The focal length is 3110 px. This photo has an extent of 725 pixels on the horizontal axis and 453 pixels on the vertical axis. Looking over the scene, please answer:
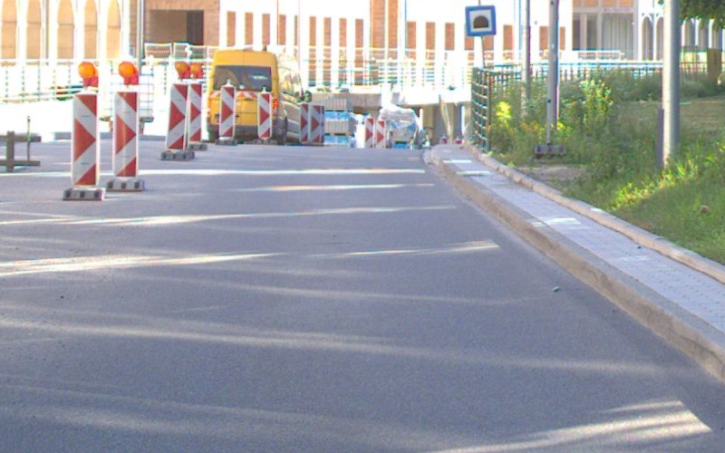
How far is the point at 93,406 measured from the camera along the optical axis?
13850mm

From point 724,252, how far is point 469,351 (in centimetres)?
468

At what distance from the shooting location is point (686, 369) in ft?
49.4

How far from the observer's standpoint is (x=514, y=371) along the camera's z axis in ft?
49.6

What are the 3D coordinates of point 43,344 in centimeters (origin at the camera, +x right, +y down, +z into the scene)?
(-166, 61, 1636)

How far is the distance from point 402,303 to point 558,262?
380 cm

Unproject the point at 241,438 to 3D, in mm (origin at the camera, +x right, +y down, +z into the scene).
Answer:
(-489, 853, 12686)

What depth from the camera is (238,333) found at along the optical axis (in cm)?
1744

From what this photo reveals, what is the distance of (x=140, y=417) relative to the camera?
13.4m

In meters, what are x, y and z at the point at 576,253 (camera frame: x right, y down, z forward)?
(1.65, 0.21, 23.89)

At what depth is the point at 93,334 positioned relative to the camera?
1752cm

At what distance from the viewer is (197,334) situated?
17.4m

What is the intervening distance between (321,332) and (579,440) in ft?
16.9

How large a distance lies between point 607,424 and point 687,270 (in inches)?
275

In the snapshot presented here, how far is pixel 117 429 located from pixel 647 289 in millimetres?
6560

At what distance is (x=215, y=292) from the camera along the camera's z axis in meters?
20.4

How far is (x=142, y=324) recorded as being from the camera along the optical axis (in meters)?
18.1
